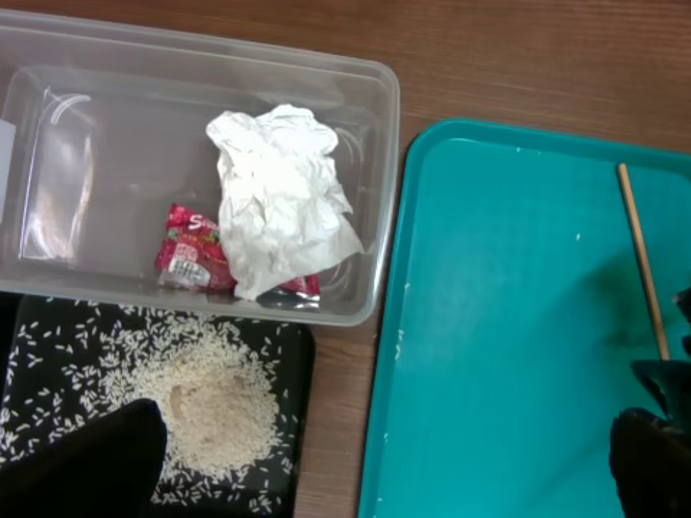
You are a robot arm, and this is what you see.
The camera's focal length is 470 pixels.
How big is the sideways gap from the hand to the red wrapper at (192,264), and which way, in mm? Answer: left 160
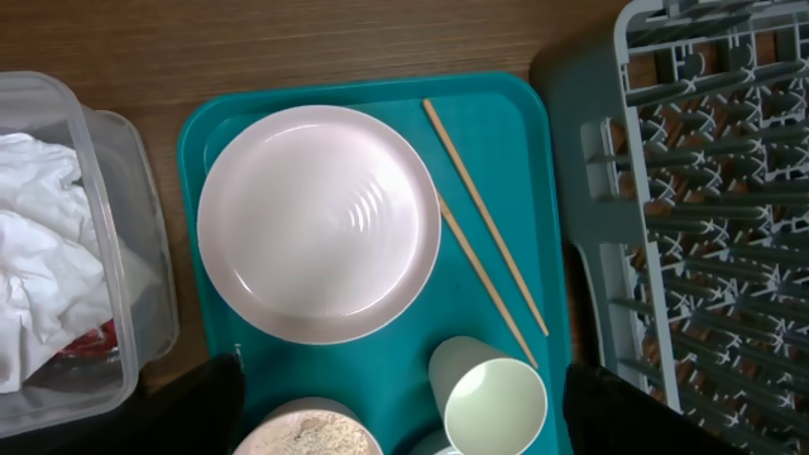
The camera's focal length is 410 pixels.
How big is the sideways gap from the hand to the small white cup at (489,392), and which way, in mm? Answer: right 66
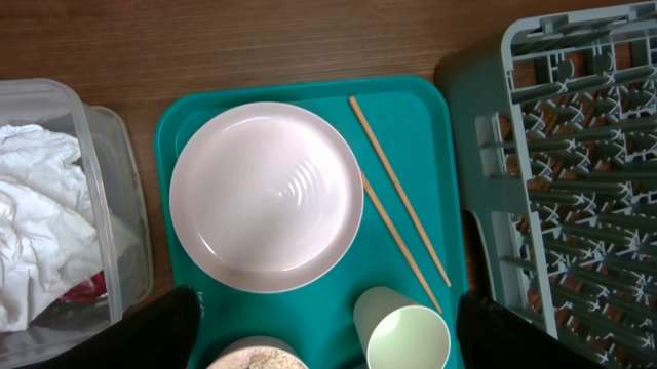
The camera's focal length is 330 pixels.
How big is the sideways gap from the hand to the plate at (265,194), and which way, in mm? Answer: left 65
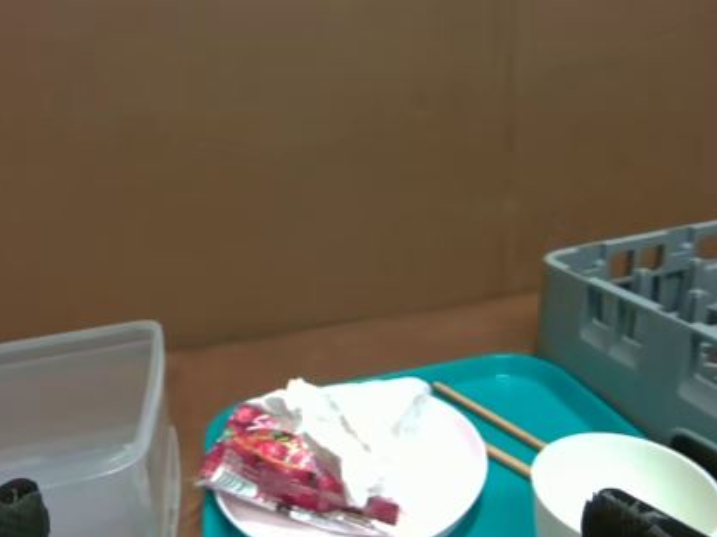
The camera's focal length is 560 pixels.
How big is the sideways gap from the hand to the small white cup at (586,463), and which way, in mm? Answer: right 130
